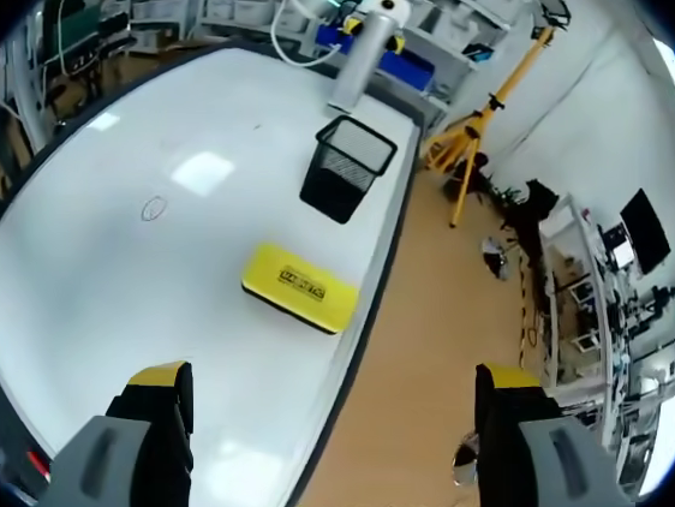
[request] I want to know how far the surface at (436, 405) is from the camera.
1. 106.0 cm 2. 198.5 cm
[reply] 1. 106.0 cm
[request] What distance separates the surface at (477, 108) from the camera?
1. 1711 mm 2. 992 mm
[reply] 1. 1711 mm
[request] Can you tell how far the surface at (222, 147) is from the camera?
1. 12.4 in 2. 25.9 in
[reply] 1. 12.4 in
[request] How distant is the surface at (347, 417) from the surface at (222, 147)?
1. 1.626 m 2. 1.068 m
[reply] 2. 1.068 m
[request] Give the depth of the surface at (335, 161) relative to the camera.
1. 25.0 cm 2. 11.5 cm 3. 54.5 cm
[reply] 1. 25.0 cm
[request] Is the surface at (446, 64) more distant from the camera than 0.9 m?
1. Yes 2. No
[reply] 1. Yes
